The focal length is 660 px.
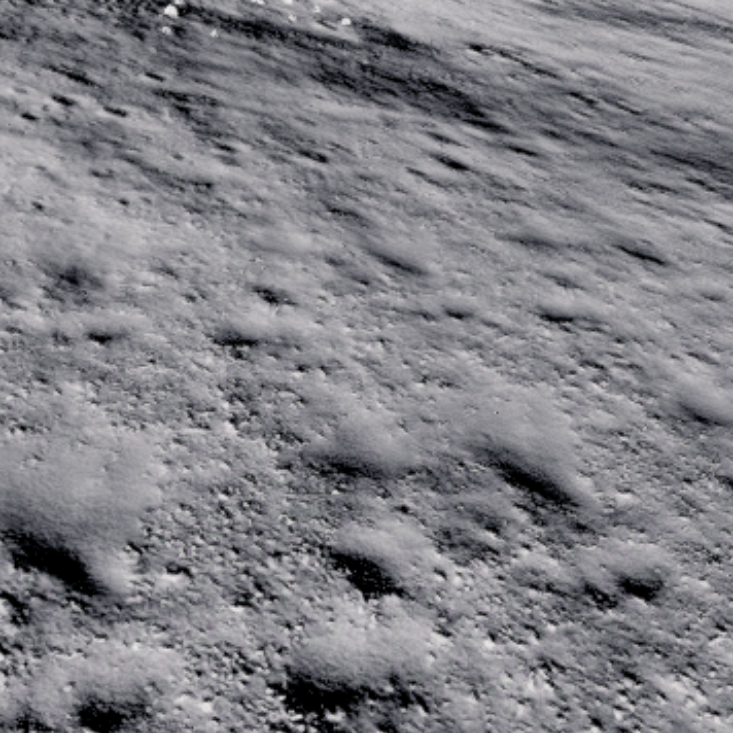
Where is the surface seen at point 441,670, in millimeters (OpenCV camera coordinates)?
(546, 2182, 4557)

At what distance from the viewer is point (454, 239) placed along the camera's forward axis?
10.0 m

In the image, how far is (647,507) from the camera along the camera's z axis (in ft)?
19.8

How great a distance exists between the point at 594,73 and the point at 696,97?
3.01 metres

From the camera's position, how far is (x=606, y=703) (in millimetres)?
4465

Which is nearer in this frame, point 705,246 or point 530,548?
point 530,548

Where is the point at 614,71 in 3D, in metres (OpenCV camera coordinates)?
(7.57, -8.88, 20.14)

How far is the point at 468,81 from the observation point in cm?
1709

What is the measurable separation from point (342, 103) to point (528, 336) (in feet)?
27.8

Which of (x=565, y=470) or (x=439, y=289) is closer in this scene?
(x=565, y=470)

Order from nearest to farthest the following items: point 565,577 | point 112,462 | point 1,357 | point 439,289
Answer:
point 565,577, point 112,462, point 1,357, point 439,289

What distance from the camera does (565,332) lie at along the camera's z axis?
8.31 m

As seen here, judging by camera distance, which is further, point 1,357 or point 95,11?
point 95,11

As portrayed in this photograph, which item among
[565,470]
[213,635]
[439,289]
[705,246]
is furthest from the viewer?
[705,246]

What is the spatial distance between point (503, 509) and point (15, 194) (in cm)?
786

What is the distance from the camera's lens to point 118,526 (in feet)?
17.4

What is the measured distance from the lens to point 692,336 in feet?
28.1

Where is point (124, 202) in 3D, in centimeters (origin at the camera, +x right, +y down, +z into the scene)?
(-336, -226, 965)

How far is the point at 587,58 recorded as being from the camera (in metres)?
21.0

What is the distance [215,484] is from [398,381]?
2.34m

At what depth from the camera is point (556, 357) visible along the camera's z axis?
309 inches

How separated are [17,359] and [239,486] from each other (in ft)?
9.16

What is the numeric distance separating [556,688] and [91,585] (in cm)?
346
